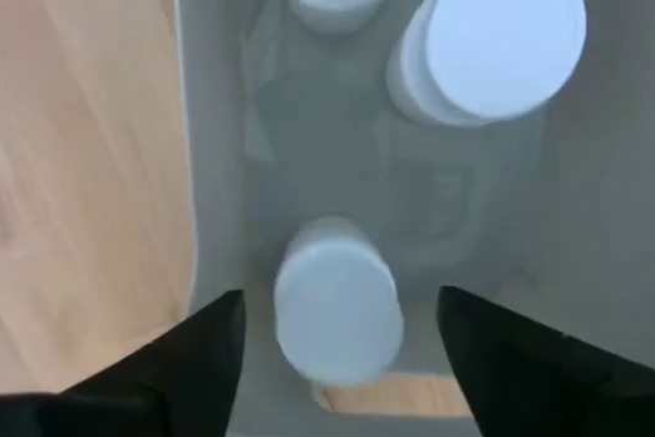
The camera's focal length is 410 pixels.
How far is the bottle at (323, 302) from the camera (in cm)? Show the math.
Real size ≈ 3.3 cm
Edges: (274, 308), (396, 295)
Size in the image = √((396 - 274)² + (308 - 295)²) = 123 px
Distance from the camera = focal length · real size / size in the image = 410 · 3.3 / 123 = 11.0 cm
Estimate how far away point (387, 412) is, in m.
0.207
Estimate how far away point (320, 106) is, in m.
0.172
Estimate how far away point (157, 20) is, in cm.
16.9
